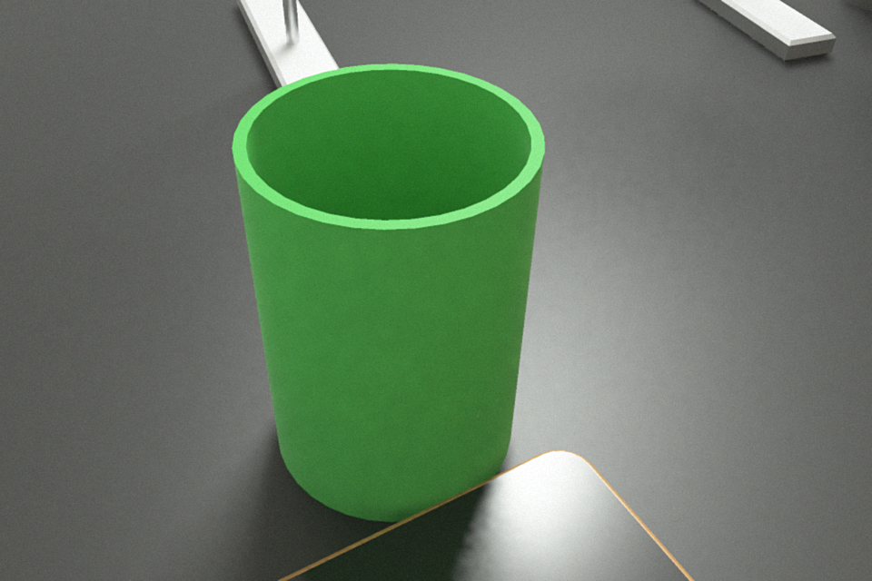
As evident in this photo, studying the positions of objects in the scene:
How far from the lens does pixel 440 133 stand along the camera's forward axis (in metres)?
0.23

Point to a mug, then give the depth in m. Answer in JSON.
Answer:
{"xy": [396, 297], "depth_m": 0.186}

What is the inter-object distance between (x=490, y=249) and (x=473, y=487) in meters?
0.08

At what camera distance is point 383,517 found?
9.44 inches

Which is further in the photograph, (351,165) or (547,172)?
(547,172)

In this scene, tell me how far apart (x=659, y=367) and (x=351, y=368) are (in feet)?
0.42

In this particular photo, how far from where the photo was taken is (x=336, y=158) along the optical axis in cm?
23.8

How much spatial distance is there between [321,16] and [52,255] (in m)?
0.23

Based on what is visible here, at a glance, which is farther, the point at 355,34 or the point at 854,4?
the point at 854,4

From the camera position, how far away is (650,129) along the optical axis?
1.321 ft

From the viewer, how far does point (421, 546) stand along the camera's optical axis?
0.23 meters

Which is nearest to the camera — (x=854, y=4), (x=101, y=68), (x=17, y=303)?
(x=17, y=303)

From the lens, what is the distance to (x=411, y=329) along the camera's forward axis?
0.19 metres

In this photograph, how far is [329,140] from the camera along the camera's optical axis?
233mm

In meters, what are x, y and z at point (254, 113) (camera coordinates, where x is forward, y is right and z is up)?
(0.207, -0.043, 0.042)

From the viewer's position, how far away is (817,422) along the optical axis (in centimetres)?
27.1

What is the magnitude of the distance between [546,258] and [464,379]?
0.13 meters

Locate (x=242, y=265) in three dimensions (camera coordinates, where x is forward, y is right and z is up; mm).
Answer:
(323, -72, 9)
